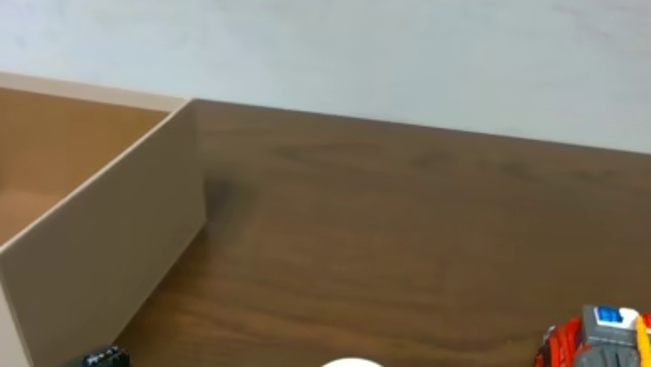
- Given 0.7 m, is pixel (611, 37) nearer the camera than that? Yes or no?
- Yes
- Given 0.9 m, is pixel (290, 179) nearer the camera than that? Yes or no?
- Yes
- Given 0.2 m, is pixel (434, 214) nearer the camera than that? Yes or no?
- No
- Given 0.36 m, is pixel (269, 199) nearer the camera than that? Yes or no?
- No
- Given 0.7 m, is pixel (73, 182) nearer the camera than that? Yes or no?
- Yes
